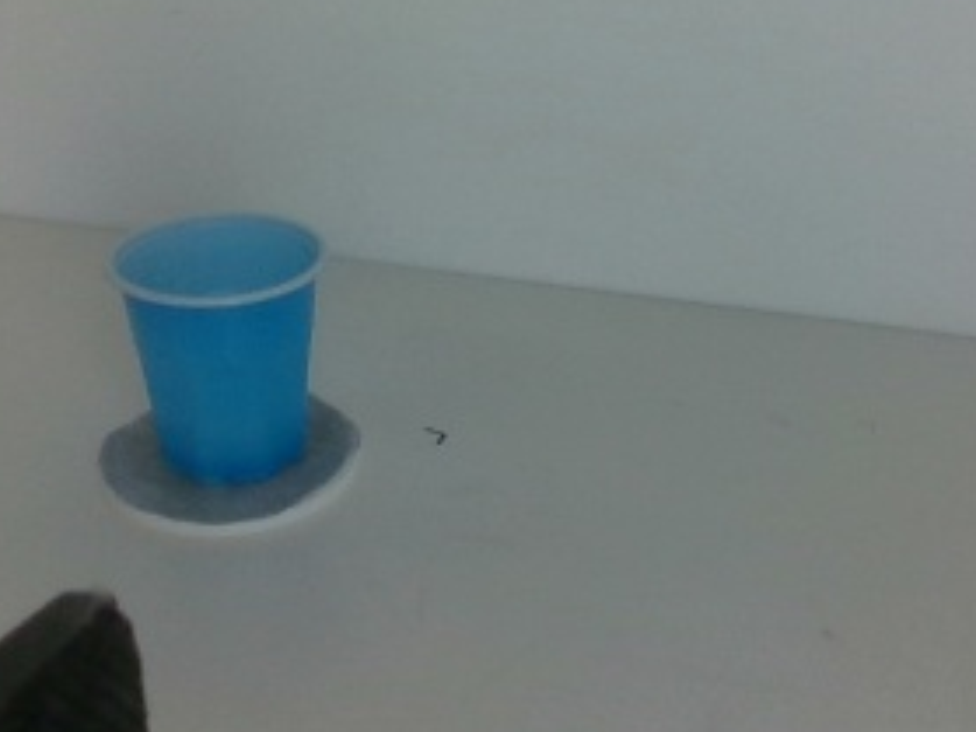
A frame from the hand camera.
Q: For the cup, is its width over 4.7 inches? Answer yes or no.
A: no
Q: Can you tell how far the cup is from the camera? Report lengths in inches. Digits only.
A: 21.5
Q: Sanity check: how long is the cup really? Report lengths in inches. Digits only.
A: 3.6
